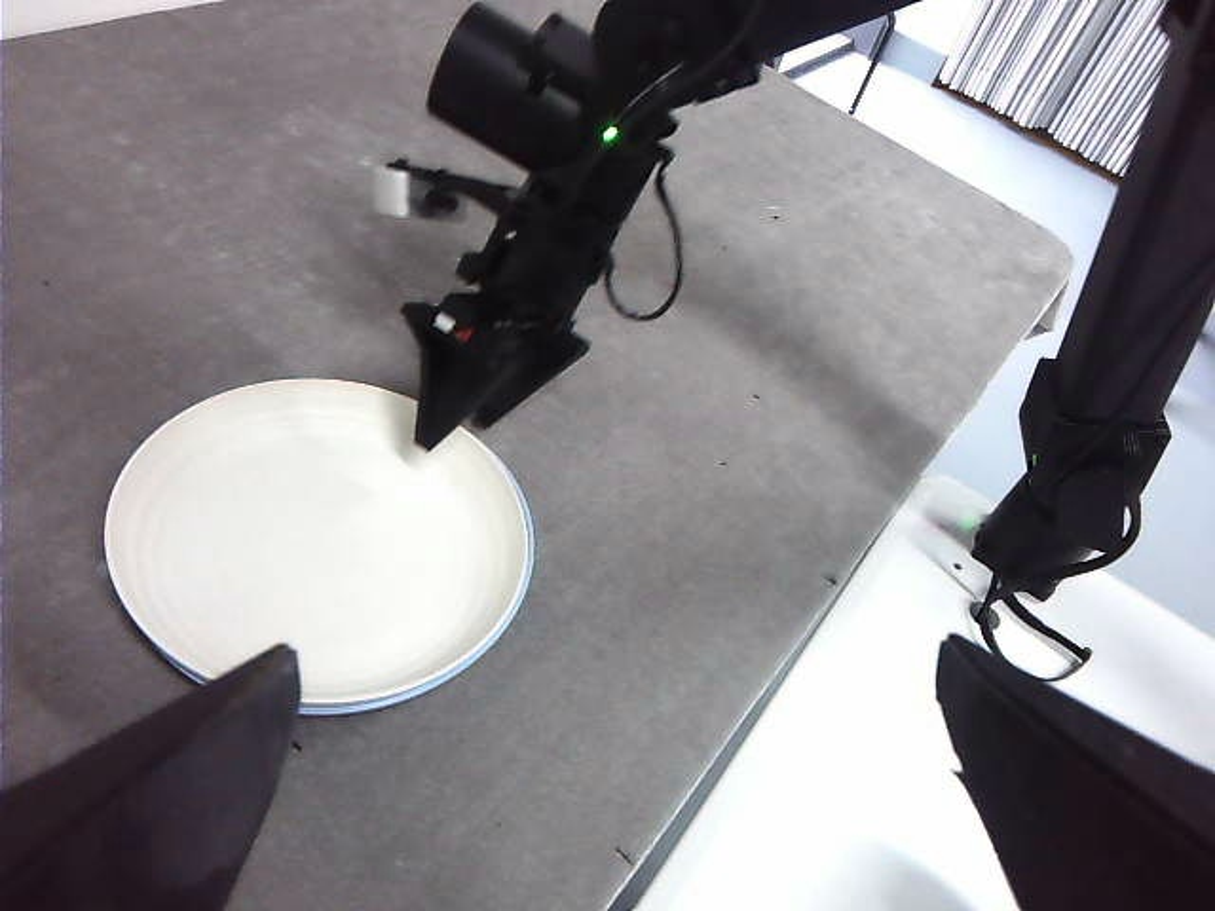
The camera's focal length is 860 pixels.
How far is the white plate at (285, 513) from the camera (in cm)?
44.5
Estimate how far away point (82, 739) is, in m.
0.38
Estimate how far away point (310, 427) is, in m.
0.51
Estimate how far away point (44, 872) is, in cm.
7.5
